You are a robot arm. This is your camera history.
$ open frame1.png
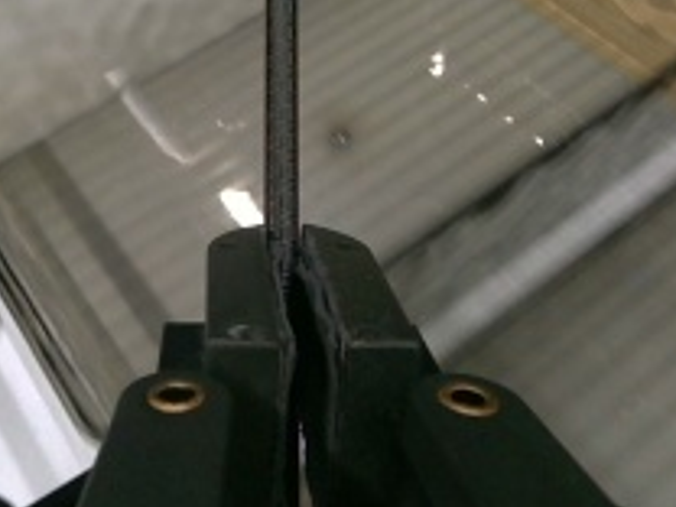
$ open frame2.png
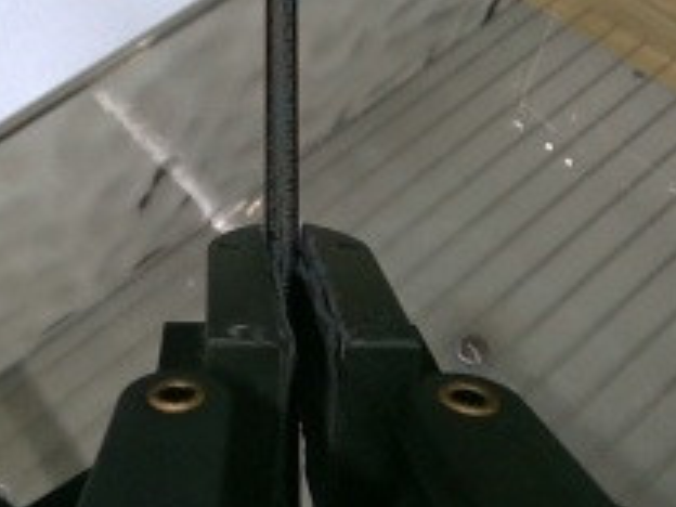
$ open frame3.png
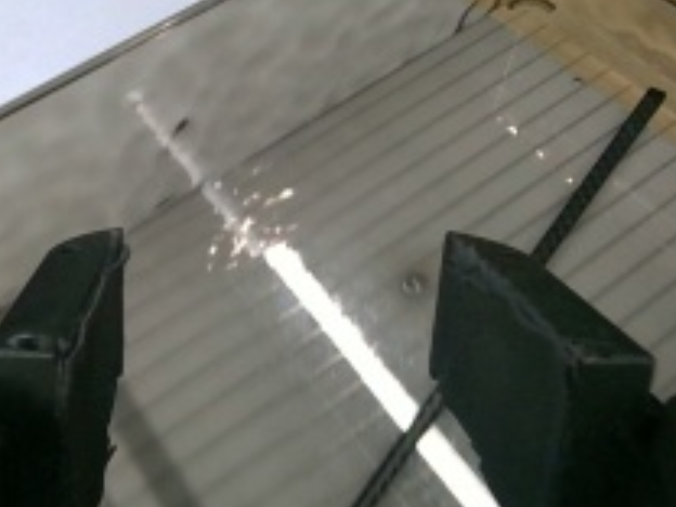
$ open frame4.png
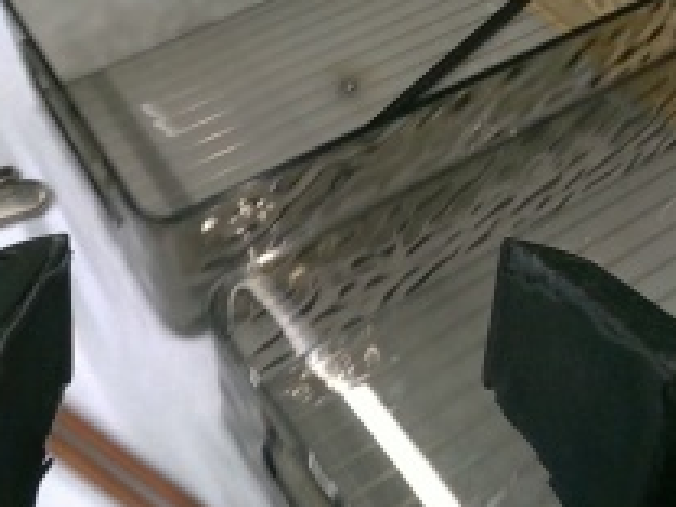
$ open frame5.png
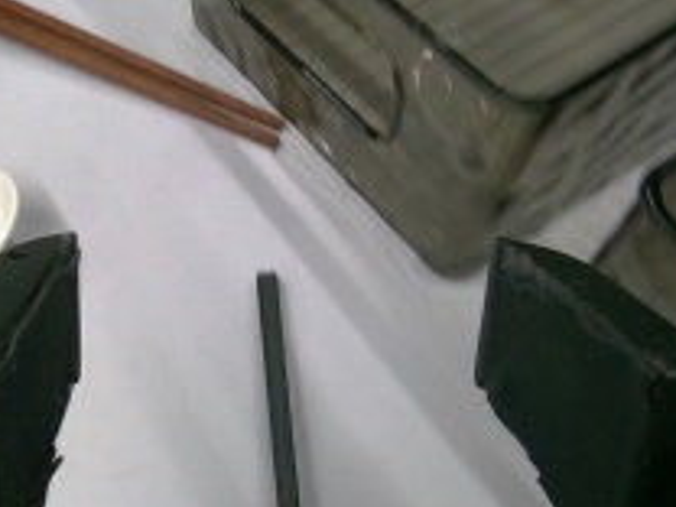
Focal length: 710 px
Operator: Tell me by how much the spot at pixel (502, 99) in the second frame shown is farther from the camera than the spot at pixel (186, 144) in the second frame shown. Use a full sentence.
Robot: The distance from the camera to the spot at pixel (502, 99) in the second frame shown exceeds that to the spot at pixel (186, 144) in the second frame shown by 5.5cm.
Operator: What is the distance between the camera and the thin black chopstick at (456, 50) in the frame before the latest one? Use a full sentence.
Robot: Along the camera's viewing axis, the thin black chopstick at (456, 50) in the frame before the latest one is 34.4cm out.
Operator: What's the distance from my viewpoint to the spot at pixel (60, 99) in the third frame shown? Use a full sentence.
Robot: The spot at pixel (60, 99) in the third frame shown is at a depth of 17.9cm.
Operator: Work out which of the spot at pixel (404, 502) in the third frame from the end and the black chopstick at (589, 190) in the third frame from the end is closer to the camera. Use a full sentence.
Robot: Between the spot at pixel (404, 502) in the third frame from the end and the black chopstick at (589, 190) in the third frame from the end, the one closer to the camera is the spot at pixel (404, 502) in the third frame from the end.
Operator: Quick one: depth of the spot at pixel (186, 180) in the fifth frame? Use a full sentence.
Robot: Along the camera's viewing axis, the spot at pixel (186, 180) in the fifth frame is 23.3cm out.
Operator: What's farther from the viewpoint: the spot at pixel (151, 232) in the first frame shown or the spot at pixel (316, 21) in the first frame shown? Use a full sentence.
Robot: Of the spot at pixel (151, 232) in the first frame shown and the spot at pixel (316, 21) in the first frame shown, the more distant from the viewpoint is the spot at pixel (316, 21) in the first frame shown.
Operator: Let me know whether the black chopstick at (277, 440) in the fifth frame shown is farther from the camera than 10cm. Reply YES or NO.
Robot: YES
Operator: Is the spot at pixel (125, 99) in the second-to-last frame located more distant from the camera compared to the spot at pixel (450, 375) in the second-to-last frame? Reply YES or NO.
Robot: YES
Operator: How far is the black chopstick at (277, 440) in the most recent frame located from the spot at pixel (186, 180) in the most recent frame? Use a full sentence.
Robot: As the crow flies, the black chopstick at (277, 440) in the most recent frame to the spot at pixel (186, 180) in the most recent frame is 9.3cm.
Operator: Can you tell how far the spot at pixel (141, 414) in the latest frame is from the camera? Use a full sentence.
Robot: The depth of the spot at pixel (141, 414) in the latest frame is 19.0cm.
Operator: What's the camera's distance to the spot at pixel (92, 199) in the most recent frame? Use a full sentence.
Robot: The camera sees the spot at pixel (92, 199) in the most recent frame at a depth of 22.6cm.
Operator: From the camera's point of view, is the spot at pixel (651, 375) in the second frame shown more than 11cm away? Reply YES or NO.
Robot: YES
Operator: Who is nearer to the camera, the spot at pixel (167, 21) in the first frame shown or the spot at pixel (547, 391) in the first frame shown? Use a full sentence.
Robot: Of the spot at pixel (167, 21) in the first frame shown and the spot at pixel (547, 391) in the first frame shown, the one in front from the camera's view is the spot at pixel (547, 391) in the first frame shown.
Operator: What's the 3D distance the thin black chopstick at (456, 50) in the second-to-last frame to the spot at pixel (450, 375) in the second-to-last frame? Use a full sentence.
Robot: The vector from the thin black chopstick at (456, 50) in the second-to-last frame to the spot at pixel (450, 375) in the second-to-last frame has a length of 16.3cm.
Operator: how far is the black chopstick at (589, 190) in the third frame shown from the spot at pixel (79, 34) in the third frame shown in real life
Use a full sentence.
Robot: The vector from the spot at pixel (79, 34) in the third frame shown to the black chopstick at (589, 190) in the third frame shown has a length of 20.8cm.
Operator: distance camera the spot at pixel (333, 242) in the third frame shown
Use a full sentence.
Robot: The depth of the spot at pixel (333, 242) in the third frame shown is 23.9cm.
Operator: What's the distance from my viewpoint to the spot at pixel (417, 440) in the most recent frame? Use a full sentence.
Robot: The distance from the camera to the spot at pixel (417, 440) in the most recent frame is 19.4cm.
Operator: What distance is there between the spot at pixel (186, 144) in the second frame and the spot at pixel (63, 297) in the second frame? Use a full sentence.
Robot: The real-world distance between the spot at pixel (186, 144) in the second frame and the spot at pixel (63, 297) in the second frame is approximately 5.2cm.
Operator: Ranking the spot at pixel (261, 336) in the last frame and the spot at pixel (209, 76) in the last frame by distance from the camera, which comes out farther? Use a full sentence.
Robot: Of the pair the spot at pixel (261, 336) in the last frame and the spot at pixel (209, 76) in the last frame, the one farther out is the spot at pixel (209, 76) in the last frame.
